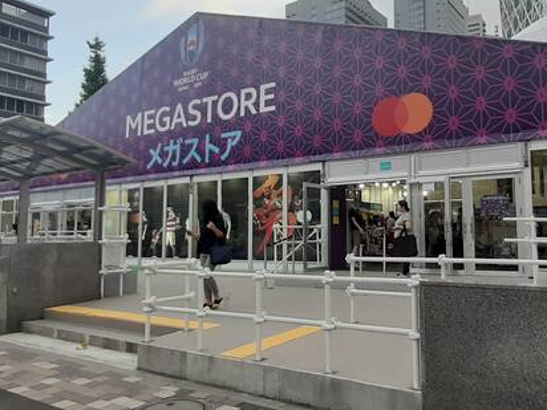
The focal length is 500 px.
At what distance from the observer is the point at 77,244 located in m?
10.3

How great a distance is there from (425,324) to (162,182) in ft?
50.2

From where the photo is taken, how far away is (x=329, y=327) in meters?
4.69

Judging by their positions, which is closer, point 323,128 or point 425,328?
point 425,328

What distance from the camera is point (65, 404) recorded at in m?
5.42

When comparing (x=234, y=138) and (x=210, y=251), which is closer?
(x=210, y=251)

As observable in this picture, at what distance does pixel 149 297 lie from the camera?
6595 mm

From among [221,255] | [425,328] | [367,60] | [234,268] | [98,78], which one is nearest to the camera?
[425,328]

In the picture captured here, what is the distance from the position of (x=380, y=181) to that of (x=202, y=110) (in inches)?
295

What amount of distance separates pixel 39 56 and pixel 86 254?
79.4 meters

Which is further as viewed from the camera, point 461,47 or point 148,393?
point 461,47

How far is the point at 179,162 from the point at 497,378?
1516 cm

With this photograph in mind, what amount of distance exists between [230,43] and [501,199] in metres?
10.2

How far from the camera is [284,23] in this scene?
14.8 meters

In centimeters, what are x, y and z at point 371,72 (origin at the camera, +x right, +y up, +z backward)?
(250, 340, -1253)

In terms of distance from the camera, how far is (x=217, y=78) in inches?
662

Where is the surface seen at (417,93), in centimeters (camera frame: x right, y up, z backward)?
(343, 266, -1151)

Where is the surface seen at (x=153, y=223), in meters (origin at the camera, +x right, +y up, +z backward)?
(-4.06, -0.63, -18.53)

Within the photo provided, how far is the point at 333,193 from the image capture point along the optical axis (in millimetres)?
13560

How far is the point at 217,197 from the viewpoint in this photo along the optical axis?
53.5 feet

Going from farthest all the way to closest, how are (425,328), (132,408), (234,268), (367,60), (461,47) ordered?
(234,268) > (367,60) > (461,47) > (132,408) > (425,328)

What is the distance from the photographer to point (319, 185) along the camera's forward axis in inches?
529

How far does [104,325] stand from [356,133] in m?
7.42
